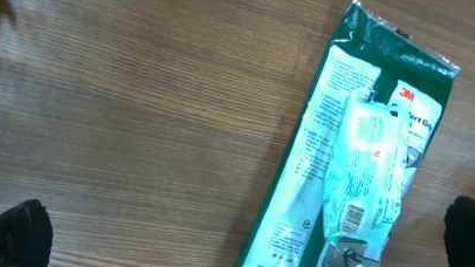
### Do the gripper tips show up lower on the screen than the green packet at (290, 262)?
no

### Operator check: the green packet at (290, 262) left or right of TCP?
right

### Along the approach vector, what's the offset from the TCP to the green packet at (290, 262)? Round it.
6 inches

